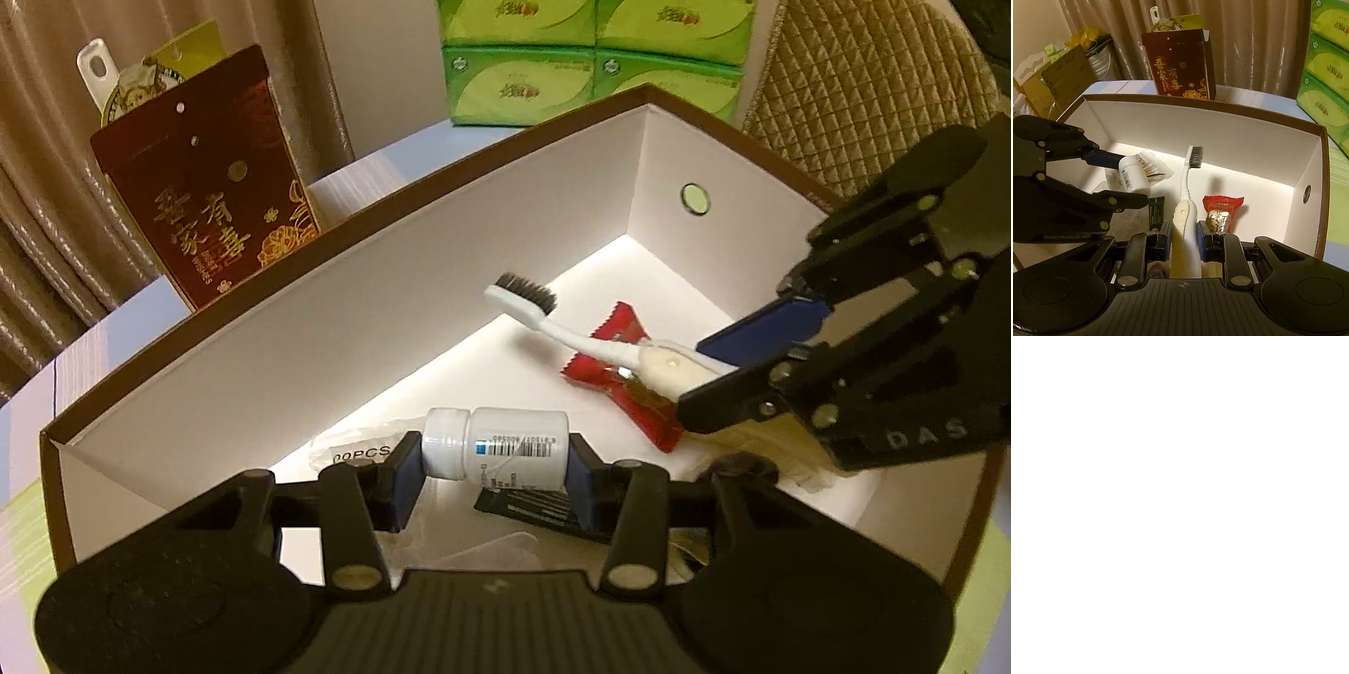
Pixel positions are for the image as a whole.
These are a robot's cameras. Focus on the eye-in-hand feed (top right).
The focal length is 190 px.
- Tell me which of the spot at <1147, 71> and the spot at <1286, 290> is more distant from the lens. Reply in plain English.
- The spot at <1147, 71> is further away.
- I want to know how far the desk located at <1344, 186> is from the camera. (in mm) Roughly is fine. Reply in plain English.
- Roughly 215 millimeters from the viewpoint.
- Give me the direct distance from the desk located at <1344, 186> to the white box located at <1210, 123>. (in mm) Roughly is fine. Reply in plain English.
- Around 230 millimeters.
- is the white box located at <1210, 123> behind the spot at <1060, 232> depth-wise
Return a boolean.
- True
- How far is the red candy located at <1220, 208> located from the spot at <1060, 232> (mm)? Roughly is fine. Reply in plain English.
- ~168 millimeters
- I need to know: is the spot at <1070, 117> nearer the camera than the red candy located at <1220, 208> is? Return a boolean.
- False
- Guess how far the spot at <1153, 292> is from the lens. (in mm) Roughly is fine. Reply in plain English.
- Maybe 50 millimeters.
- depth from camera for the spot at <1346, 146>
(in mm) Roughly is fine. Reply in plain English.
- Estimated at 232 millimeters.
